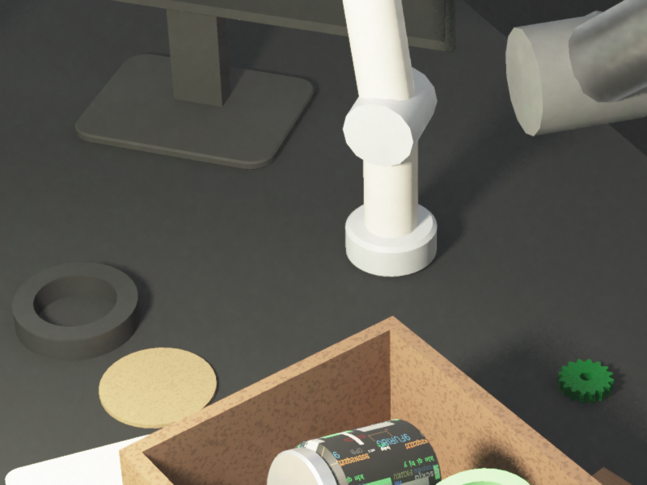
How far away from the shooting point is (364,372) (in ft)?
5.118

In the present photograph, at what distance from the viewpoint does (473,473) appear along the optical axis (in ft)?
4.507

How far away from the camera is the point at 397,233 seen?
1.795 meters

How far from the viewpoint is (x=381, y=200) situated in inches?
69.84

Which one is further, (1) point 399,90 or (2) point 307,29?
(2) point 307,29

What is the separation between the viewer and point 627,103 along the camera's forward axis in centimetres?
170.8

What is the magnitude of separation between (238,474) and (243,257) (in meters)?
0.354

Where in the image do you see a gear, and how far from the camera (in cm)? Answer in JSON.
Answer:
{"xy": [585, 381], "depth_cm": 166.5}

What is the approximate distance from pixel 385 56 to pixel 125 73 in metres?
0.486

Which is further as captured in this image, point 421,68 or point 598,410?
point 421,68

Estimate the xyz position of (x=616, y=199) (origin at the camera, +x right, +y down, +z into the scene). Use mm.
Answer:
(288, -42, 1898)

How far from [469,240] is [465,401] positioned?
37.5 centimetres

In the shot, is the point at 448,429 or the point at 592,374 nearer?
the point at 448,429

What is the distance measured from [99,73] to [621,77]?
2.240ft

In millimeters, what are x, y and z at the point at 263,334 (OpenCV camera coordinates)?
(-54, 83, 1744)

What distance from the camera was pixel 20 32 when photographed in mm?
2186

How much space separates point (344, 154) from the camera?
6.471ft

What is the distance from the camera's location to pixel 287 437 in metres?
1.541
